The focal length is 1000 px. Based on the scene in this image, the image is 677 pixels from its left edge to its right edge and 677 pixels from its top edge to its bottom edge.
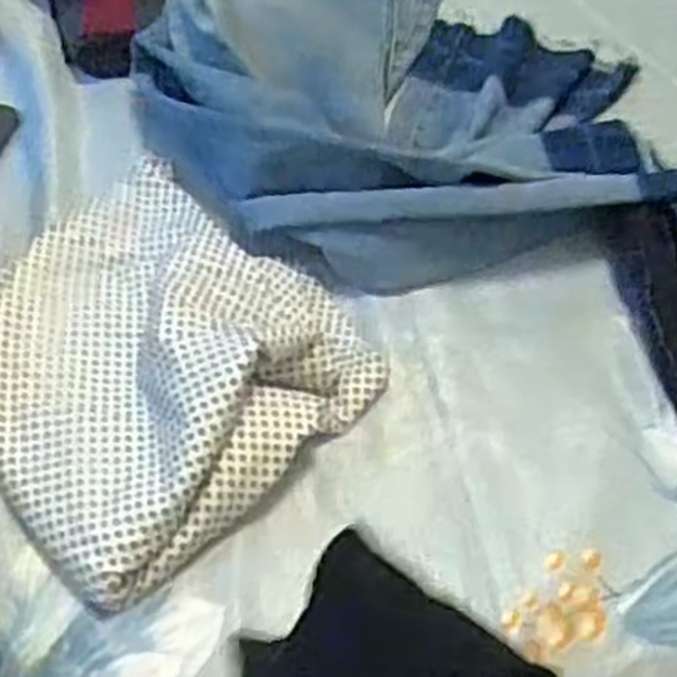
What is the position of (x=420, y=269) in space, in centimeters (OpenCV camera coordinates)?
(5.5, -4.6, 66.1)

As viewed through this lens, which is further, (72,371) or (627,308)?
(627,308)

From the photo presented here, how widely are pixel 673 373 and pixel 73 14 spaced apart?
0.544 metres

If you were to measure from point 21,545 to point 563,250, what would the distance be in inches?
15.46

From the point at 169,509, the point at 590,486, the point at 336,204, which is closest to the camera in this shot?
the point at 169,509

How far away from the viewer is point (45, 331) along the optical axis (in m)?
0.607

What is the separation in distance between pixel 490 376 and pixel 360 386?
0.287 ft

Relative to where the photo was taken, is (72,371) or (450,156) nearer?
(72,371)

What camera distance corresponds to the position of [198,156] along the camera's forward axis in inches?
27.68

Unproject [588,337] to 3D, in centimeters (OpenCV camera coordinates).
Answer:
(16.2, 0.0, 64.6)

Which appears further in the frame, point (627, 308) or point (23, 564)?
point (627, 308)

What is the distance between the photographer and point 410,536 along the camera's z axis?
560 millimetres

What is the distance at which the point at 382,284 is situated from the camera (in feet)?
2.178

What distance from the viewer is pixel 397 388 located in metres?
0.628

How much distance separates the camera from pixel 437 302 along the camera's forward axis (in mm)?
673

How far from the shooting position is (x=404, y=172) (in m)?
0.679

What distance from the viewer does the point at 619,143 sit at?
0.738m

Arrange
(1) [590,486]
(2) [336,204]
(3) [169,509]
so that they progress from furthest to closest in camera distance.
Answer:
(2) [336,204] → (1) [590,486] → (3) [169,509]

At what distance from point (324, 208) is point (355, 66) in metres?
0.146

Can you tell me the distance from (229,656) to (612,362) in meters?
0.299

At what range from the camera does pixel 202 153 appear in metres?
0.698

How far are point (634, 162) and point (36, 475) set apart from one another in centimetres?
46.5

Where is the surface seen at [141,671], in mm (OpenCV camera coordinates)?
(-100, 170, 509)
